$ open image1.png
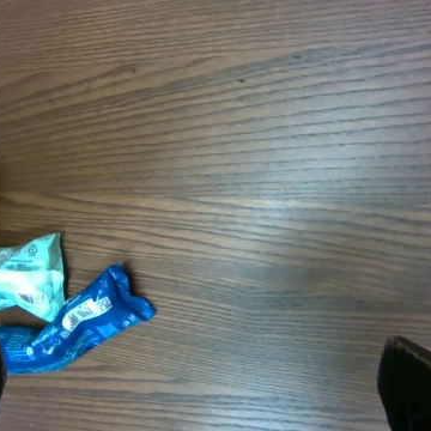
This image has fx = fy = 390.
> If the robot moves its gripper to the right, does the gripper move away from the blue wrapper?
yes
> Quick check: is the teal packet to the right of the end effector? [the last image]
no
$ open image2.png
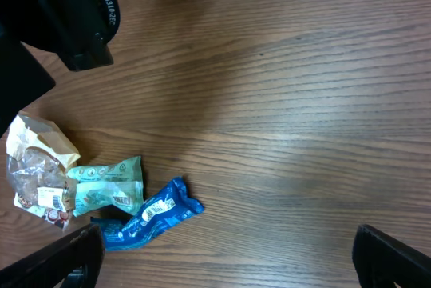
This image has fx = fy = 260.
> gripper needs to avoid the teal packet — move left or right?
right
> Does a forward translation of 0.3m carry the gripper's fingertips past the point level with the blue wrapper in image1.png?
yes
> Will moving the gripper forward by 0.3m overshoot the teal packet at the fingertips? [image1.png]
yes
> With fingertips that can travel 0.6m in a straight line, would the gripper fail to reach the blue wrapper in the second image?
no
